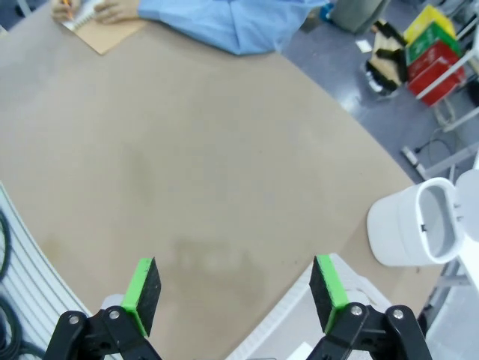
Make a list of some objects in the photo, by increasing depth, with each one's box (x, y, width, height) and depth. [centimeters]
- white trash can: [367, 170, 112, 96]; 42.5 cm
- spiral notebook: [63, 0, 83, 55]; 47.4 cm
- red crate: [408, 40, 58, 66]; 139.8 cm
- green crate: [406, 22, 56, 43]; 147.0 cm
- yellow crate: [404, 4, 52, 40]; 160.8 cm

